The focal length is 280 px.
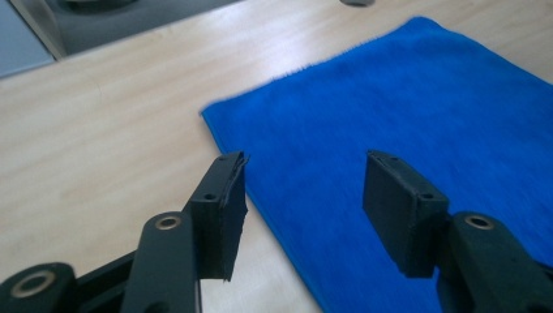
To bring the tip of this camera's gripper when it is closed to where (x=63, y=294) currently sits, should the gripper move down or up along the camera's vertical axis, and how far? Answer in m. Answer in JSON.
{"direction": "down", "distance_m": 0.017}

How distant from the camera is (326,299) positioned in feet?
0.54

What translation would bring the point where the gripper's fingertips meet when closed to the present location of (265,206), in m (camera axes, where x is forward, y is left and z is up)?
(0.087, 0.018, -0.028)

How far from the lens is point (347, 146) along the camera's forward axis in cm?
23.0

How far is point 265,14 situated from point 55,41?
4.297 ft

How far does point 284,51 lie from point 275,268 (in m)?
0.23

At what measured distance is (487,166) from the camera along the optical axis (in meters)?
0.22

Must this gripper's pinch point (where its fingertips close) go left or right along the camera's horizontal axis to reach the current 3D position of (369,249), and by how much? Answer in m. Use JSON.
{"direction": "right", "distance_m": 0.050}

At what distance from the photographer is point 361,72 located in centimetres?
28.2

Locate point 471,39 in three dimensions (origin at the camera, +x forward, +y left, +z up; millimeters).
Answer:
(306, -212, 128)

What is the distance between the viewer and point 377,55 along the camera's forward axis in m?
0.29

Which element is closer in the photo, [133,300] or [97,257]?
[133,300]

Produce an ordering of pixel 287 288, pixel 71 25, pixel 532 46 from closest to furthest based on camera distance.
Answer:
1. pixel 287 288
2. pixel 532 46
3. pixel 71 25

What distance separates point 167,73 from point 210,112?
0.272 ft

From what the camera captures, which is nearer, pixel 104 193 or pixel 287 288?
pixel 287 288

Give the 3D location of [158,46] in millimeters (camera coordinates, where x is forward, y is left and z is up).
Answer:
(323, 136, 127)

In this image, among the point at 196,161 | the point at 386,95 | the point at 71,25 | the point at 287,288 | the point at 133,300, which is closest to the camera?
the point at 133,300

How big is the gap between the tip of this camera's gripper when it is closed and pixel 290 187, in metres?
0.10

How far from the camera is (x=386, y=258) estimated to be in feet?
0.58

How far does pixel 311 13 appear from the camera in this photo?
35.9 cm

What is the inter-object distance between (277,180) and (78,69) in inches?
10.05

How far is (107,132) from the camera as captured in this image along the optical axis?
248 millimetres

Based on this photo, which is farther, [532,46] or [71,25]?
[71,25]

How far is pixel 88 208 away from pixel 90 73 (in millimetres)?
166

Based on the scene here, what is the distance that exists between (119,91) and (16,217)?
0.14 m

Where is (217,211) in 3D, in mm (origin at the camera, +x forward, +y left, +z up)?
(70, 15, -14)

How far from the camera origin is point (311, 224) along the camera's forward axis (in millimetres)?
192
